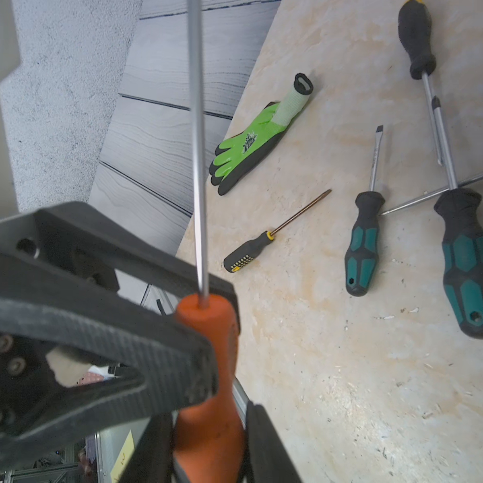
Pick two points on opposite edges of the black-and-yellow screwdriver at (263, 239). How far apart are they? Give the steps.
True size ~ 18.5 cm
Opposite edges: (225, 268), (331, 189)
Size in pixels = sqrt((331 - 225)**2 + (268 - 189)**2) = 132 px
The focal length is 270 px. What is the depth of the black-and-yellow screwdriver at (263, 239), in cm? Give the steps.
Depth = focal length * true size / size in pixels = 270 * 18.5 / 132 = 37.8 cm
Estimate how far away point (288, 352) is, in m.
0.336
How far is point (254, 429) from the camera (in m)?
0.069
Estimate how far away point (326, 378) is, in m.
0.291
